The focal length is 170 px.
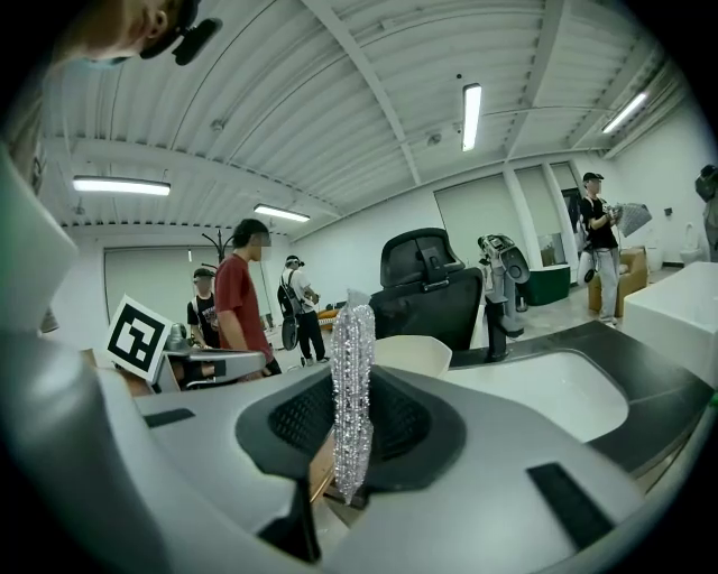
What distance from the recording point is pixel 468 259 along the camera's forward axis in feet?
9.985

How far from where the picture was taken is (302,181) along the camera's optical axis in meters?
2.481

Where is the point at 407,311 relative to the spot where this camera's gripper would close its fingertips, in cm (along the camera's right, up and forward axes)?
(19.1, -5.0, 50.6)

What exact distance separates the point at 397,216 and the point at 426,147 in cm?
154.8

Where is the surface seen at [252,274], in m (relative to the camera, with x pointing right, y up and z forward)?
(-2.633, 0.240, 3.820)

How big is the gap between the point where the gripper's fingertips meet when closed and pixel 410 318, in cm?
56.3

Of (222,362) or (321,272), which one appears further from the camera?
(321,272)

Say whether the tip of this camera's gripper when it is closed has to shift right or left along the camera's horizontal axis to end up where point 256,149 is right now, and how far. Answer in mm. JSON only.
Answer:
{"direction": "left", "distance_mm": 1224}

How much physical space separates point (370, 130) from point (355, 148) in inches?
14.13

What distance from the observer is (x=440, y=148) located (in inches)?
86.42

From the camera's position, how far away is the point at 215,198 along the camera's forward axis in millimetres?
2085

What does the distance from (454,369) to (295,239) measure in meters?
4.896

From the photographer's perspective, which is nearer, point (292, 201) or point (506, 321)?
point (506, 321)

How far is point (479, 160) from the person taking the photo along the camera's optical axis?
96.02 inches

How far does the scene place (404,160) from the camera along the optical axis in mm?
2460

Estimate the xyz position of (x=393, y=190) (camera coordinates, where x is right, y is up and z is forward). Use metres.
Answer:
(0.747, 2.017, 3.322)

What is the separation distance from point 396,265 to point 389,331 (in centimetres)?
25.3

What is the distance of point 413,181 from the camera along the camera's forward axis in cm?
310.7

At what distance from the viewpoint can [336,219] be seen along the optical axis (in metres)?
4.064

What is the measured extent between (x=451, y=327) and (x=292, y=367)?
2469 millimetres

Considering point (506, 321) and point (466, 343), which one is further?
point (466, 343)

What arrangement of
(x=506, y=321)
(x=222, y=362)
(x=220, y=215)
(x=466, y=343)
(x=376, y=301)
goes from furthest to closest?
(x=220, y=215)
(x=466, y=343)
(x=376, y=301)
(x=506, y=321)
(x=222, y=362)

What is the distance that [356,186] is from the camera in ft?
10.018

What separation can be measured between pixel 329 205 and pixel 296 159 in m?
1.556

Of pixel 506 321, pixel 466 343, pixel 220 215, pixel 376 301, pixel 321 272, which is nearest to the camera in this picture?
pixel 506 321

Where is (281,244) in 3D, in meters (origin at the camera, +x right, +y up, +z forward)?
(-2.140, 1.073, 4.372)

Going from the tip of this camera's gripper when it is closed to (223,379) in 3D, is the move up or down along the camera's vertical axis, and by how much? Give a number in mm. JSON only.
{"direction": "down", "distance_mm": 57}
